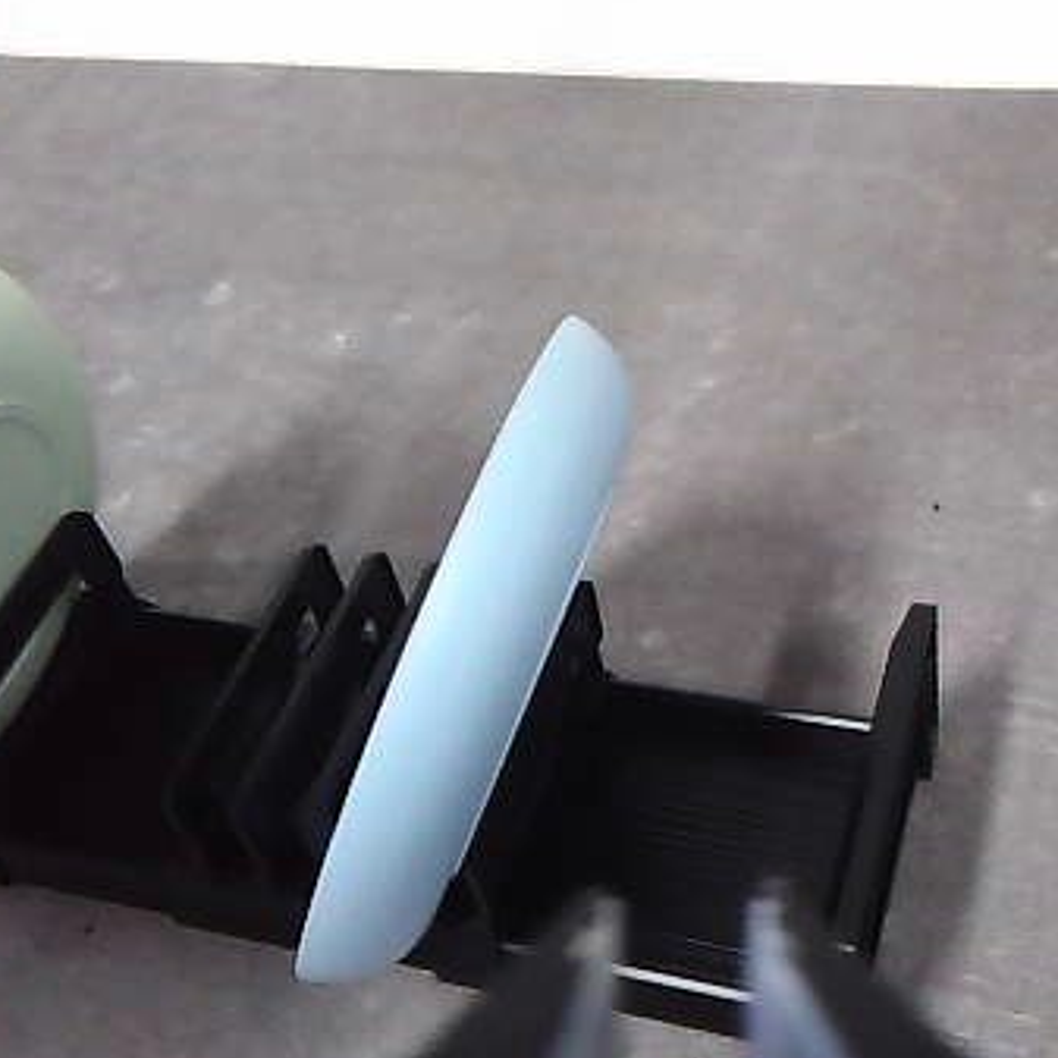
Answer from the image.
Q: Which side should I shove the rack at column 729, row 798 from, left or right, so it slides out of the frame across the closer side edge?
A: left
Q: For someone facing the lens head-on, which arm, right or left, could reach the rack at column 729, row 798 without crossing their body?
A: left
